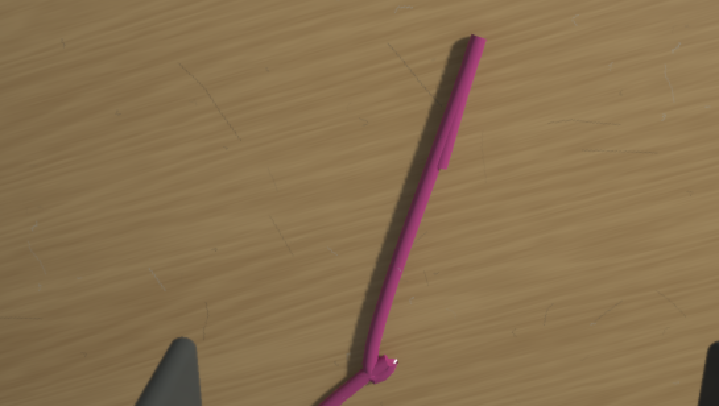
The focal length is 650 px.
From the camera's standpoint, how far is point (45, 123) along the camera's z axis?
212 millimetres

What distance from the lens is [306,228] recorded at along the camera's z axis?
0.723 feet

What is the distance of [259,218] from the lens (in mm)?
220

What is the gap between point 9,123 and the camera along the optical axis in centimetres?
21.3

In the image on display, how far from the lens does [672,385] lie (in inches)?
9.25

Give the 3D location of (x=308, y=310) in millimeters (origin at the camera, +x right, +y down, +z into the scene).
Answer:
(-18, 38, 230)

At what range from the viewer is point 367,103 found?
0.678ft

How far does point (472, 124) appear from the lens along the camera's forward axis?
208mm

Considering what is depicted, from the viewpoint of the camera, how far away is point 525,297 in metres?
0.226

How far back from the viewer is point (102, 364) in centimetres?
23.9
